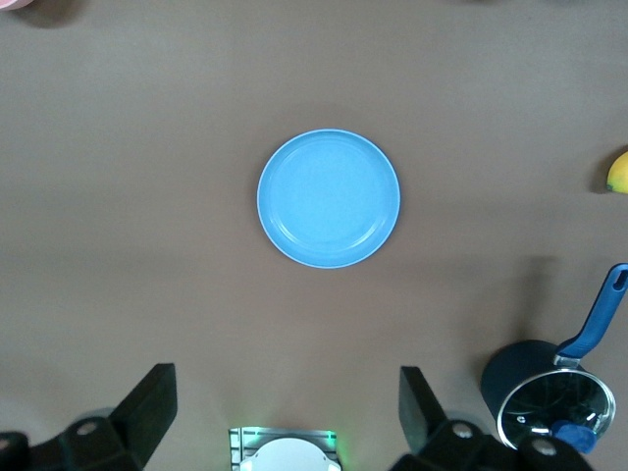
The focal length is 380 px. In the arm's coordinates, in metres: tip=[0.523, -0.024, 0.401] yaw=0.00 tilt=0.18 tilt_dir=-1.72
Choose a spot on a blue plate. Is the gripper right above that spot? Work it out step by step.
Blue plate: at (328, 191)
Going straight down, the gripper lands at: (312, 197)
Error right in the image: about 0.022 m
Error up in the image: about 0.008 m
Image right, in the arm's axes = (cos(yaw), sin(yaw)) = (cos(0.00), sin(0.00)) = (1.000, 0.000)
Image up, in the arm's axes = (-sin(yaw), cos(yaw)) = (0.000, 1.000)
Move = error right * image right + error up * image up = 0.022 * (1.000, 0.000) + 0.008 * (0.000, 1.000) = (0.022, 0.008) m
New position = tip + move = (0.523, -0.024) + (0.022, 0.008) = (0.545, -0.016) m
Length of the move = sqrt(0.022^2 + 0.008^2) = 0.023 m
Lined up (within 0.02 m)? 0.023 >= 0.02, so no
